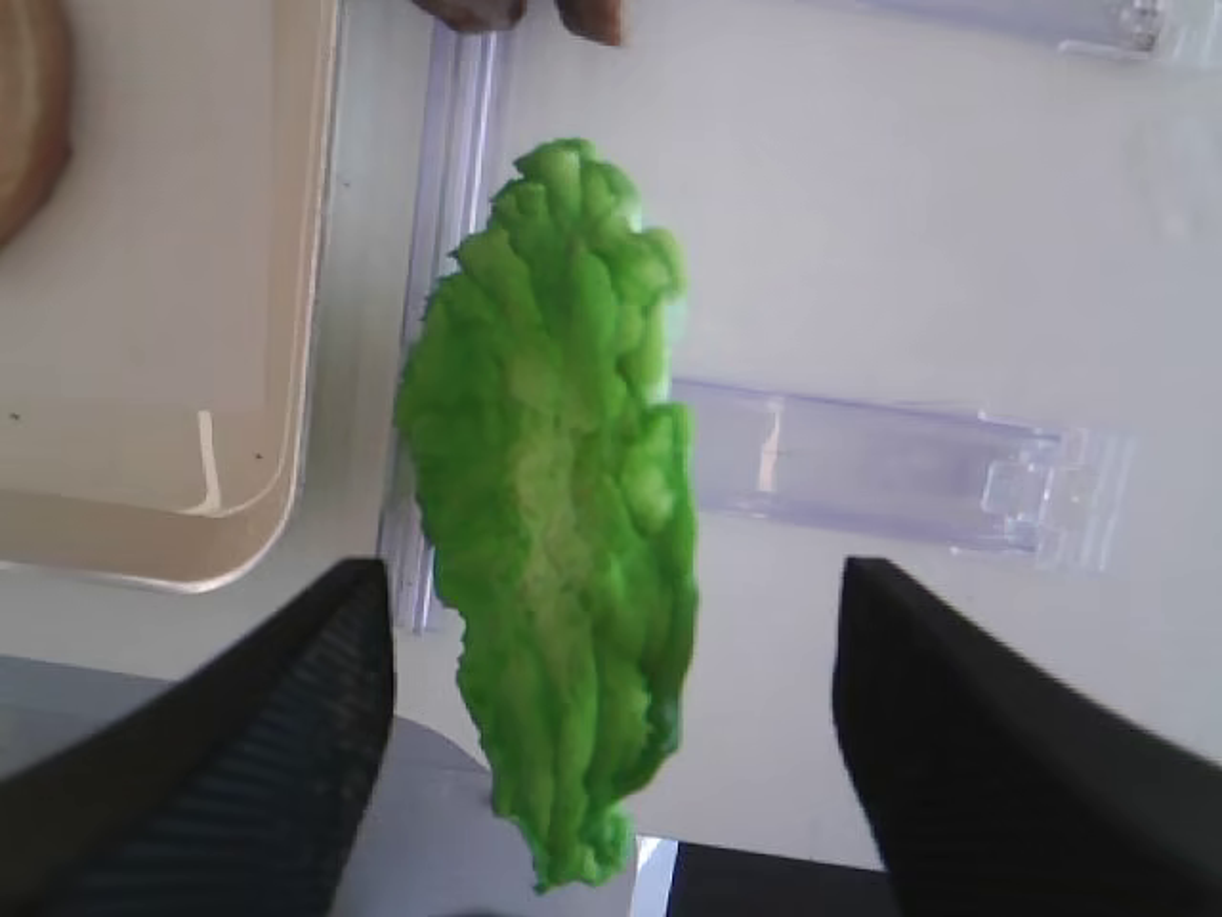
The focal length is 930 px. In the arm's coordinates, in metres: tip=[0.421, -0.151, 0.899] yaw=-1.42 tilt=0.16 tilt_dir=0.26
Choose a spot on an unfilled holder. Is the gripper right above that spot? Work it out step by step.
Unfilled holder: pixel (879, 469)
Going straight down, the gripper lands at: (613, 607)
Gap right in the picture ≈ 0.067 m
Gap up in the picture ≈ -0.010 m, after correcting for the viewing angle (in raw pixels, the point is above the landing spot)
Picture right, in the arm's axes = (cos(yaw), sin(yaw)) = (cos(-1.42), sin(-1.42)) = (0.150, -0.989)
Picture up, in the arm's axes = (-sin(yaw), cos(yaw)) = (0.989, 0.150)
Move = gap right × picture right + gap up × picture up = 0.067 × (0.150, -0.989) + (-0.010) × (0.989, 0.150) = (0.000, -0.068) m
Goal = tip + move = (0.421, -0.151) + (0.000, -0.068) = (0.421, -0.219) m
Distance to move = √(0.000² + (-0.068)²) = 0.068 m
Lined up (within 0.02 m)? 0.068 ≥ 0.02, so no
